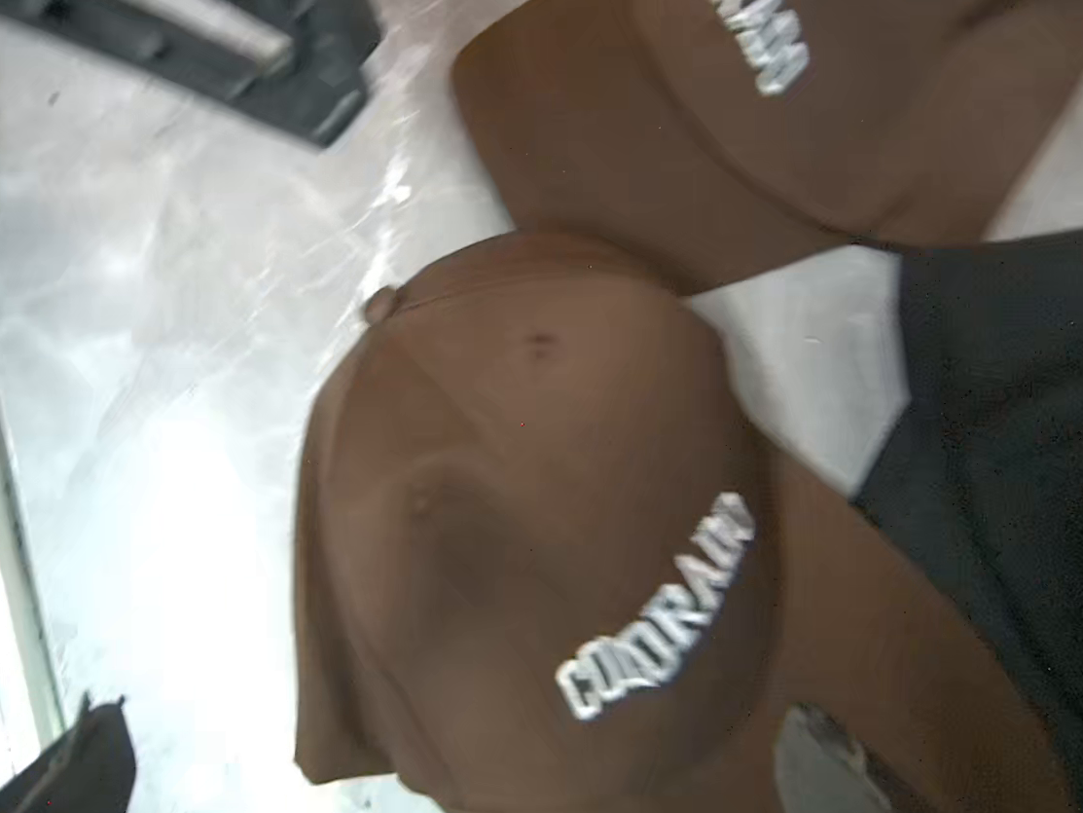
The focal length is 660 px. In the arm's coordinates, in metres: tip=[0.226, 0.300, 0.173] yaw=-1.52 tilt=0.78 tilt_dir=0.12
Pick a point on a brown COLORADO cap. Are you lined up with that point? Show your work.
Brown COLORADO cap: pixel (801, 79)
Going straight down, the gripper lands at: (480, 674)
Error right in the picture ≈ 0.117 m
Error up in the picture ≈ 0.187 m
Picture right, in the arm's axes = (cos(yaw), sin(yaw)) = (cos(-1.52), sin(-1.52)) = (0.051, -0.999)
Picture up, in the arm's axes = (-sin(yaw), cos(yaw)) = (0.999, 0.051)
Move = error right × picture right + error up × picture up = 0.117 × (0.051, -0.999) + 0.187 × (0.999, 0.051) = (0.193, -0.107) m
Goal = tip + move = (0.226, 0.300) + (0.193, -0.107) = (0.419, 0.193) m
Length of the move = √(0.193² + (-0.107)²) = 0.221 m
Lined up (within 0.02 m)? 0.221 ≥ 0.02, so no
